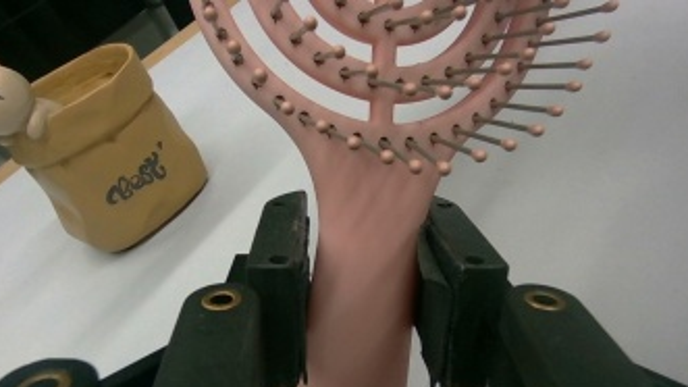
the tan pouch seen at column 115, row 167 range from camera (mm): 215
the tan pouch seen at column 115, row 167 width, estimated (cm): 7.1
